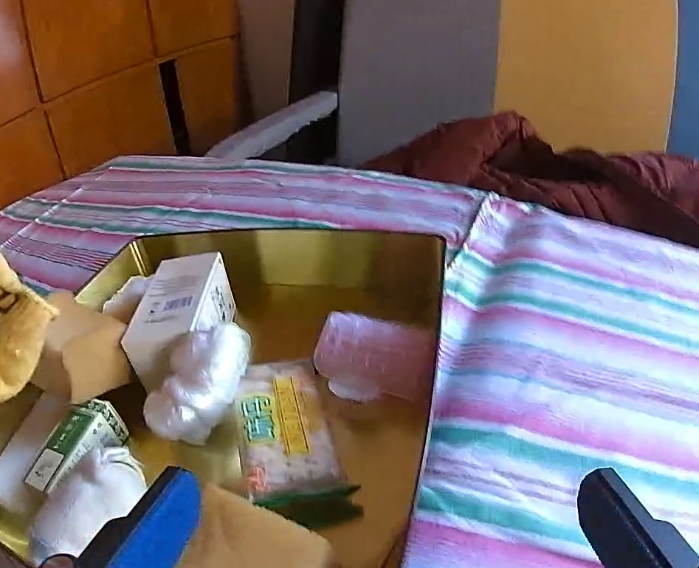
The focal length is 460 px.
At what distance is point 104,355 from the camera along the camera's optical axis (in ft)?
0.798

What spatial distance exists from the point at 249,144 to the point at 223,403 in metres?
0.667

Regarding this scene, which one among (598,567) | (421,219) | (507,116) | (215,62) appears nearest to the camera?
(598,567)

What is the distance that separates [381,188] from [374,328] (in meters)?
0.280

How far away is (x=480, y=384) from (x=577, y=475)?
8.3 cm

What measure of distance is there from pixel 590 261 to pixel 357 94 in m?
0.807

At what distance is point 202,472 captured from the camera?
0.232 meters

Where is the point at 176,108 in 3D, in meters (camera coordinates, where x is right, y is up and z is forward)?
(-0.502, 0.512, 1.179)

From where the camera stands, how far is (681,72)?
0.658 meters

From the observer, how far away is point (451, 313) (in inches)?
12.93

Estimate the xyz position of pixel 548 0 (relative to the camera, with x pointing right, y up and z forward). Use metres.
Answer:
(0.389, 0.603, 0.742)

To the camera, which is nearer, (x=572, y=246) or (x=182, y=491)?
(x=182, y=491)

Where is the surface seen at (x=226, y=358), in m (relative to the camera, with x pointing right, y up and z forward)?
(-0.066, -0.038, 0.236)

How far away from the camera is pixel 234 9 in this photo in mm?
1271

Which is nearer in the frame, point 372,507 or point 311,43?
point 372,507

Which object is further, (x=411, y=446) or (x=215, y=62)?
(x=215, y=62)

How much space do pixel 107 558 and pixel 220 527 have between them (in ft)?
0.349

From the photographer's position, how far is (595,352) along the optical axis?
276 mm

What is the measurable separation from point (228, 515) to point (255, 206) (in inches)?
15.41

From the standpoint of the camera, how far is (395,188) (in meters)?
0.503

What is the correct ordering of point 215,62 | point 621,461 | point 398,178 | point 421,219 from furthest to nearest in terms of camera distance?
point 215,62 > point 398,178 > point 421,219 > point 621,461

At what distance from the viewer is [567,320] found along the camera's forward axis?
1.001 feet

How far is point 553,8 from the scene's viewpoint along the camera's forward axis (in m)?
0.744
